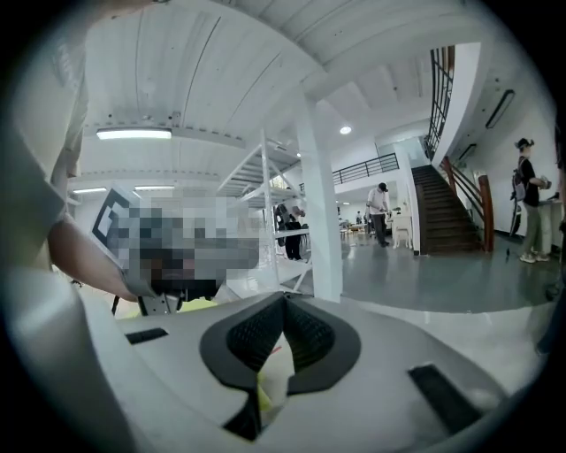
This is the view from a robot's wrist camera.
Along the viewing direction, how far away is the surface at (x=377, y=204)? 299.8 cm
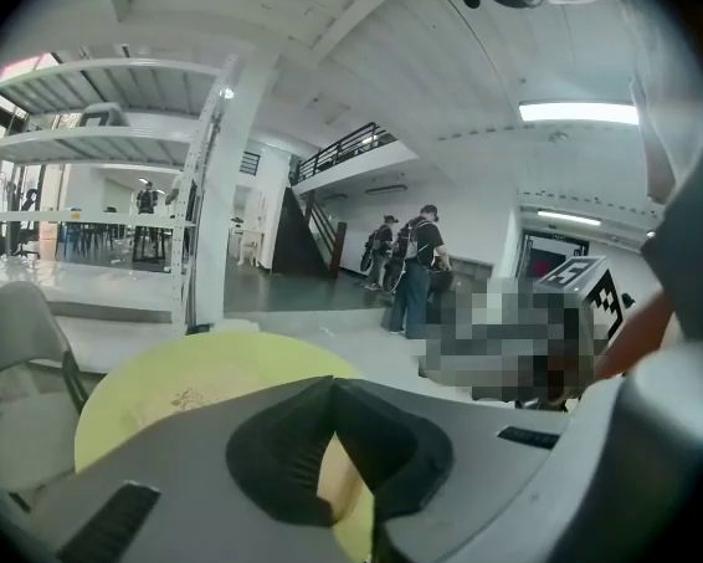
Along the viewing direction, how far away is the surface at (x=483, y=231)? 290.6 cm
